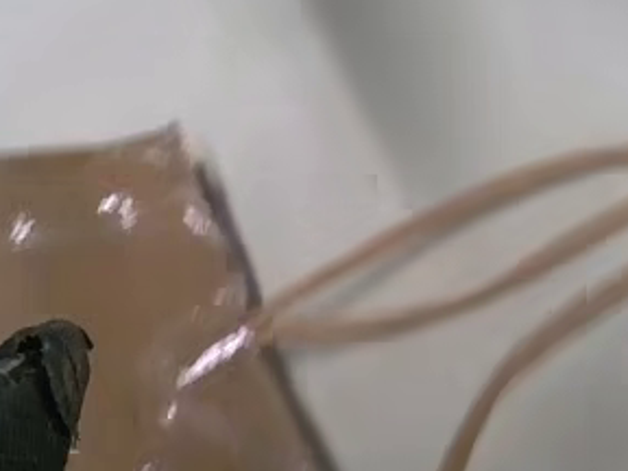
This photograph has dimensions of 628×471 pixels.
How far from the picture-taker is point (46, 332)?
9.8cm

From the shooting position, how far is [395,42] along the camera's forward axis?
19.2cm

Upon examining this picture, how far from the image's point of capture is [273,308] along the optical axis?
16.9 centimetres

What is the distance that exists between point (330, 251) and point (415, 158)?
2.5 centimetres

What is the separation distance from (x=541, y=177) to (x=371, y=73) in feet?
0.182

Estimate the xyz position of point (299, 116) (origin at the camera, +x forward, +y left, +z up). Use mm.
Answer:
(197, 3, 27)

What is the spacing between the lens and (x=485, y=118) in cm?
16.5

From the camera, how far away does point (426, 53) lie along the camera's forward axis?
7.27 inches

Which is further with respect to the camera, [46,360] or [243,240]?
[243,240]

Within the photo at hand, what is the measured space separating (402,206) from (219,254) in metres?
0.044

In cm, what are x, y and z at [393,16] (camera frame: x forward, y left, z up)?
(19.7, -1.8, 4.9)

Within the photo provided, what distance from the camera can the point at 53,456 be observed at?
9.0cm

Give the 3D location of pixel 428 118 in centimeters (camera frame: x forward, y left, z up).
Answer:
(17.4, -2.3, 2.3)

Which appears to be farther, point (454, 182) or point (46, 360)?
point (454, 182)

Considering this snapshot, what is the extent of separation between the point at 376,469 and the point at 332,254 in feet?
0.155

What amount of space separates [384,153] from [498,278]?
1.66 inches

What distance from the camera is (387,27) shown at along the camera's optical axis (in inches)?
7.73

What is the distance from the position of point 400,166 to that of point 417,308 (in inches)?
1.30

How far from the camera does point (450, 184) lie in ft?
0.529

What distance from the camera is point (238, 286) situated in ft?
0.583
